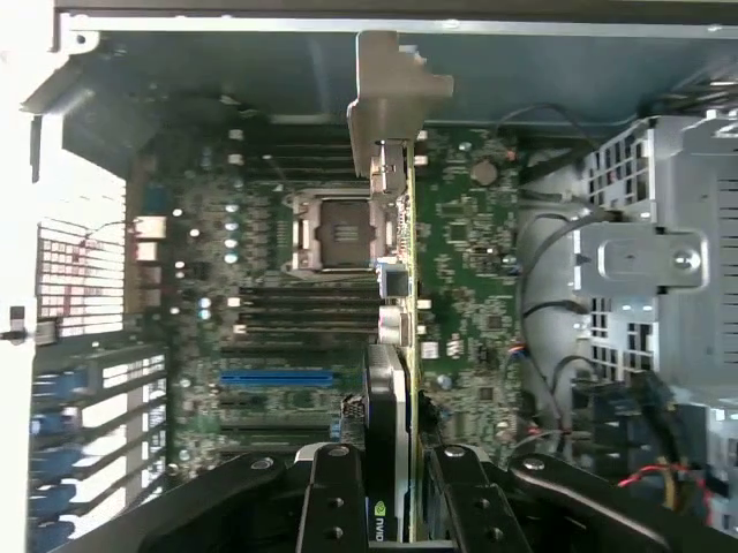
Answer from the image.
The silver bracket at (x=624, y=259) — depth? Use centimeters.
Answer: The silver bracket at (x=624, y=259) has a depth from the camera of 29.4 centimeters.
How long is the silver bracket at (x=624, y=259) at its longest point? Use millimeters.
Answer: In the real world, the longest dimension of the silver bracket at (x=624, y=259) is about 86 millimeters.
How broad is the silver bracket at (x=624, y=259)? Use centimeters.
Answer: The silver bracket at (x=624, y=259) has a width of 4.7 centimeters.
